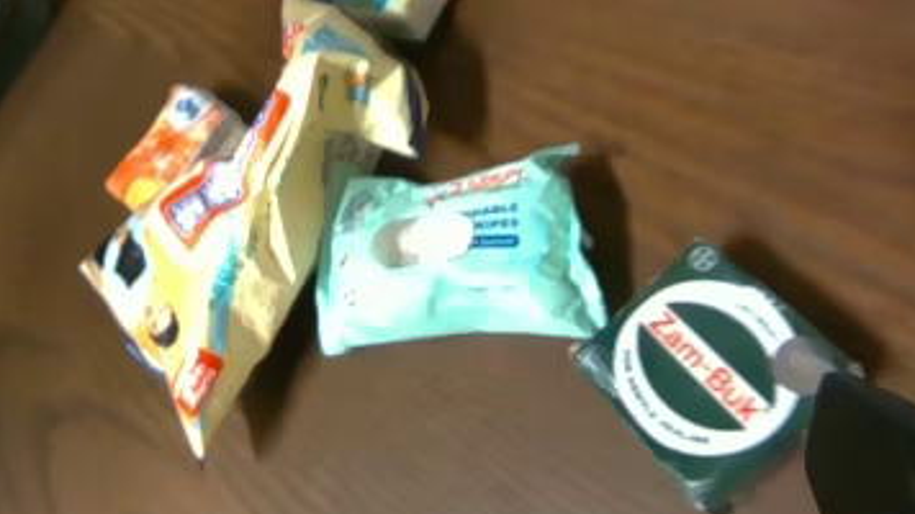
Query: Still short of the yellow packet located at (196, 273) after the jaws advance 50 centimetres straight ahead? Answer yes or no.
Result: No.
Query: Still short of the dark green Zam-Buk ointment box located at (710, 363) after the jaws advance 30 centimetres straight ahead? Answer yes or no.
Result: No.
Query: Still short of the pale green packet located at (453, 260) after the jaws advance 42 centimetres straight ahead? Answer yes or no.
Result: No.
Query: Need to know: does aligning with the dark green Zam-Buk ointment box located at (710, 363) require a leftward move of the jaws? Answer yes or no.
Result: No.
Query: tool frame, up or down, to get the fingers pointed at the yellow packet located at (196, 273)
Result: down
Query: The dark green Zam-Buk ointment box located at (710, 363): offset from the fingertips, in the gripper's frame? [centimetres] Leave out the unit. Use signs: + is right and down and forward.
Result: +10.9, +9.2, +13.9
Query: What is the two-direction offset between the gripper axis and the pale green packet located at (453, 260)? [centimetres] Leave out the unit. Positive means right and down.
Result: +3.4, +8.9
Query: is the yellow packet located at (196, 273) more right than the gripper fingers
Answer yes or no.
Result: No.
